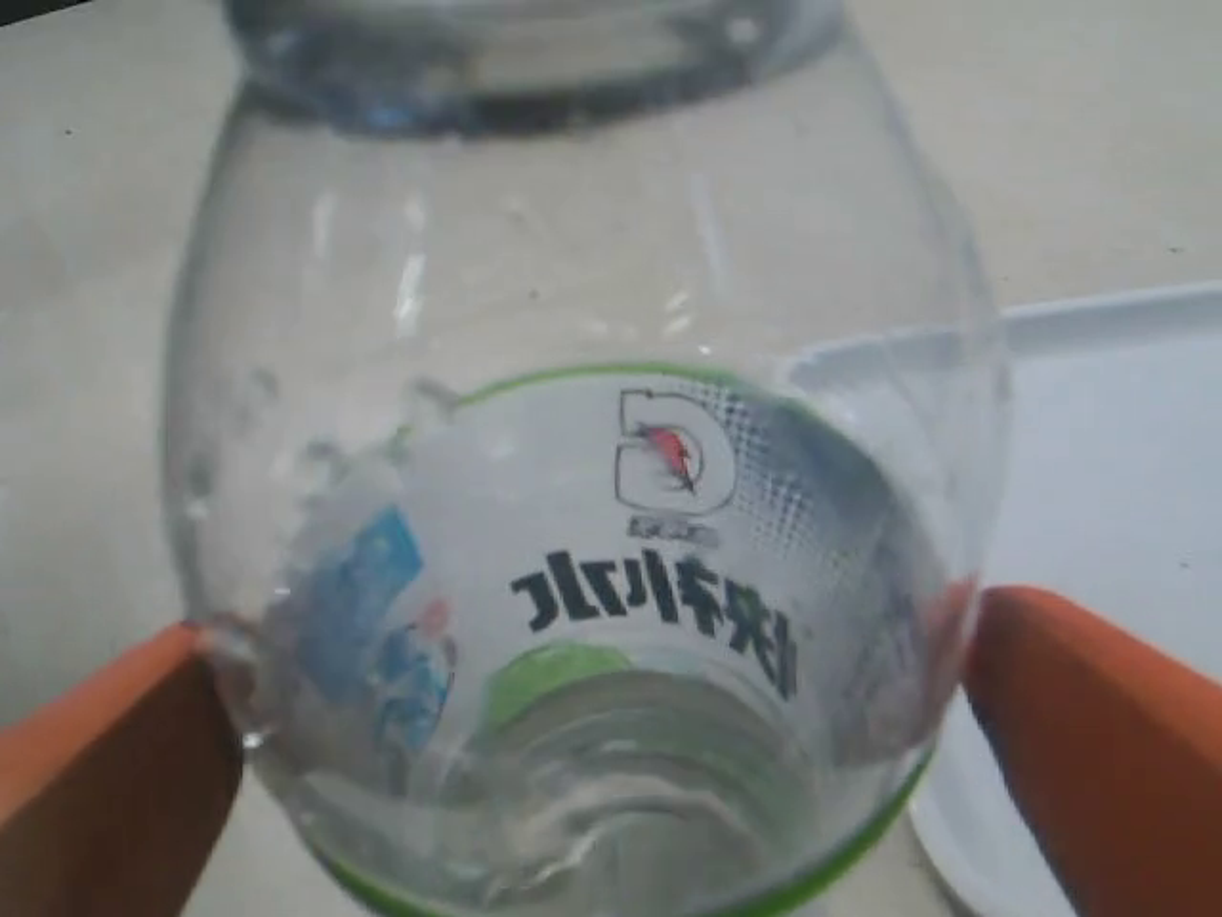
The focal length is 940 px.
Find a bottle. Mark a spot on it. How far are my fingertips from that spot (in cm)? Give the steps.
Where the fingertips would meet: pixel (620, 685), depth ≈ 12.0 cm
Bottle: pixel (541, 329), depth ≈ 35.8 cm
Forward = object depth - fingertip depth = 35.8 - 12.0 = 23.8 cm
Right of the fingertips ≈ -2.7 cm
Down from the fingertips ≈ -6.9 cm
Total distance = √(forward² + right² + down²) = √(23.8² + (-2.7)² + (-6.9)²) = 24.9 cm
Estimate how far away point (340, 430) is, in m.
0.323
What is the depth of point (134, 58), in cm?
58.7
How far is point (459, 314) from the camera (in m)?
0.369
